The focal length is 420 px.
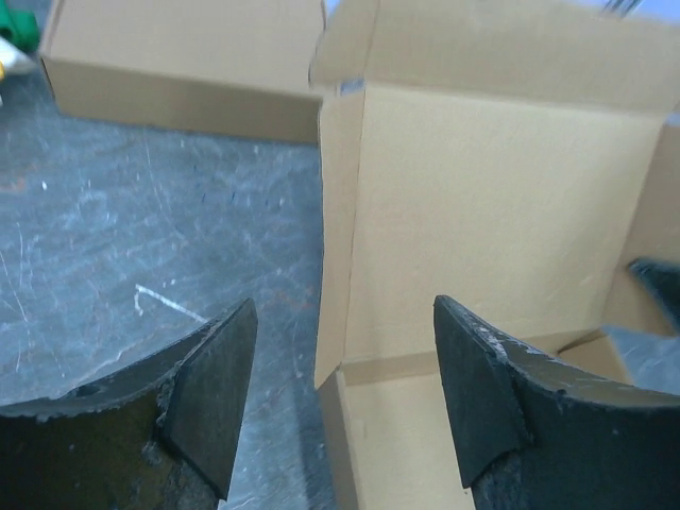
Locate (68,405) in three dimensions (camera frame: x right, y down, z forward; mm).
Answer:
(-42, 23, 63)

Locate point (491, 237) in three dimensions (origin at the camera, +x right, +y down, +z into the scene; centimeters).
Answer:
(10.5, -1.2, 29.9)

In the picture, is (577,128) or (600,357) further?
(600,357)

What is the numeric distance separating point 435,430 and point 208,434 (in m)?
0.289

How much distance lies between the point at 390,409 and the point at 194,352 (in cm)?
27.7

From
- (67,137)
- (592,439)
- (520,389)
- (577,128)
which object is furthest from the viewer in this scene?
(67,137)

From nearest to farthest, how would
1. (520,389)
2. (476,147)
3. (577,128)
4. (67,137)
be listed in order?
(520,389) < (476,147) < (577,128) < (67,137)

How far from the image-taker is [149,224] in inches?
14.07

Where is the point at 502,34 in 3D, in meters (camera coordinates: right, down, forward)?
(0.088, -0.124, 0.232)

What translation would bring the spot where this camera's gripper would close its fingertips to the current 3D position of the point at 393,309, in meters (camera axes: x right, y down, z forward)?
(0.035, 0.019, 0.141)

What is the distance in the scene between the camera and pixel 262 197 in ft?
1.338

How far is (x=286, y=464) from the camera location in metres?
0.299

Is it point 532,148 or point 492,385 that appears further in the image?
point 532,148

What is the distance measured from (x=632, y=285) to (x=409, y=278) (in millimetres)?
208

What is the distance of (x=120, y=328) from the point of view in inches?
12.22

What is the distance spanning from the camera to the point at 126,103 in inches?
14.98

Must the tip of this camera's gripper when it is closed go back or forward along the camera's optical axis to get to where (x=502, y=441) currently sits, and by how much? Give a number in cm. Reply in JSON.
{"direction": "back", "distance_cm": 6.6}

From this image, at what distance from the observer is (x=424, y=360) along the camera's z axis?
33.3 cm

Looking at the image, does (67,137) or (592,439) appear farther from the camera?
(67,137)

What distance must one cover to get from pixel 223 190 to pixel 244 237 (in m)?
0.055

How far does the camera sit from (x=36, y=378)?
0.915ft

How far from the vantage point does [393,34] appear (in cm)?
21.1

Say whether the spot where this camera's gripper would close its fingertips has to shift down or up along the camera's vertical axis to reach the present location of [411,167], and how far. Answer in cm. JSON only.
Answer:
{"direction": "up", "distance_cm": 7.4}

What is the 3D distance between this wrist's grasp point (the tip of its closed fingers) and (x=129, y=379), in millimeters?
79

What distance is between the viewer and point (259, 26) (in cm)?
43.5

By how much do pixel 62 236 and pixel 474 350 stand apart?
34.9cm

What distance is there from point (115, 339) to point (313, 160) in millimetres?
259
